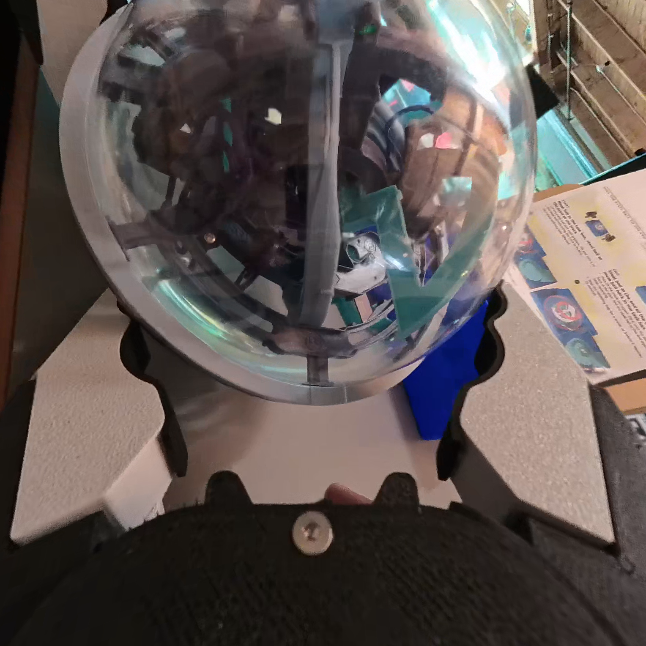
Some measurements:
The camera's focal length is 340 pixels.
What's the camera depth reading for the spot at (241, 145), in m?
Answer: I'd say 0.087 meters.
So how far away from us is the spot at (432, 168) in this picture, in m?
Answer: Looks like 0.094 meters.
How distant is the spot at (259, 365) from the spot at (34, 290), in m?
Answer: My estimate is 0.087 meters.
The spot at (259, 365) — depth, in m?
Answer: 0.094 meters from the camera.
Is the spot at (151, 432) at a shallower depth than the spot at (34, 290)? Reply YES or NO.
Answer: YES
